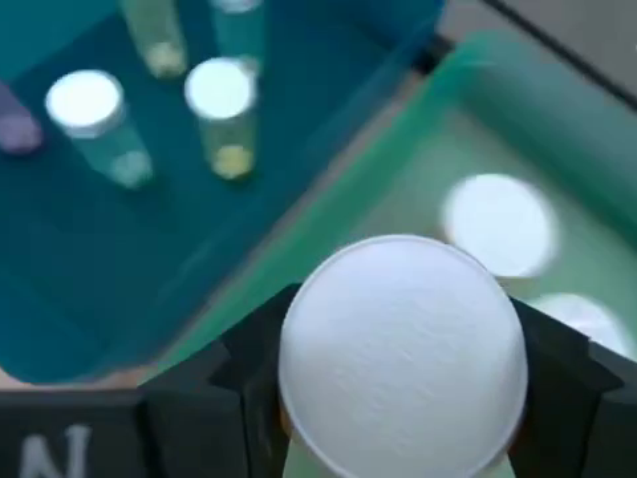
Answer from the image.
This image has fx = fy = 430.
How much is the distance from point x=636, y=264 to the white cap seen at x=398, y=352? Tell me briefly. Roughly 0.247 metres.
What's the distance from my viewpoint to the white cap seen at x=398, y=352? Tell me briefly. It's about 0.073 metres away.
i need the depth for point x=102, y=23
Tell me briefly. The camera is 0.274 metres from point x=102, y=23.
